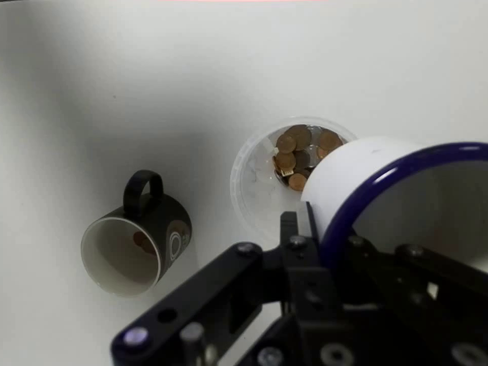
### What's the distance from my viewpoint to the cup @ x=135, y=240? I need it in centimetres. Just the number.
43.6

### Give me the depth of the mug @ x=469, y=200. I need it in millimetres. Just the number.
175

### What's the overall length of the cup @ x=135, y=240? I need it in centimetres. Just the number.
12.1

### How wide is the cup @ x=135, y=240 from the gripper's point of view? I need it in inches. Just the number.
3.2

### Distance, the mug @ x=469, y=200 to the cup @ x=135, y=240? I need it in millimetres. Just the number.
365

